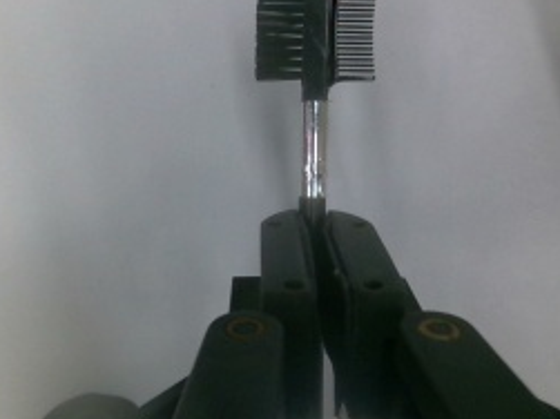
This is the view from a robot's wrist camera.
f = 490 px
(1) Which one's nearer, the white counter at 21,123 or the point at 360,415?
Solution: The point at 360,415
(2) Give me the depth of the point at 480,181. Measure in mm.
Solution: 132 mm
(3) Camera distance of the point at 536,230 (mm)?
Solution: 130 mm
